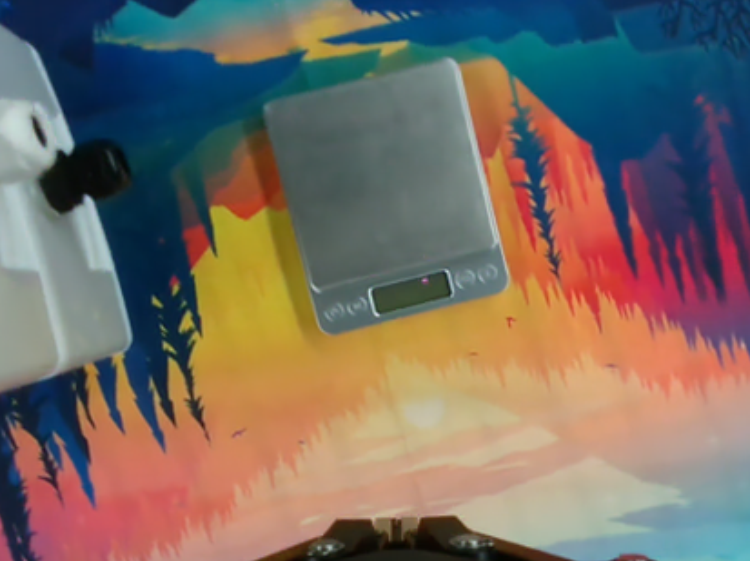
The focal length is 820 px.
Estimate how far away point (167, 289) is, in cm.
40.5
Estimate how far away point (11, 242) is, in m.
0.29
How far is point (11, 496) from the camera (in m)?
0.41
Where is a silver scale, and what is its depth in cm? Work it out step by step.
Position in the image: (373, 138)
Opposite edges: (359, 82), (415, 313)
Size in pixels = sqrt((415 - 359)**2 + (313 - 82)**2) = 238 px
Real size ~ 11.4 cm
Distance from the camera = focal length * real size / size in pixels = 820 * 11.4 / 238 = 39.3 cm
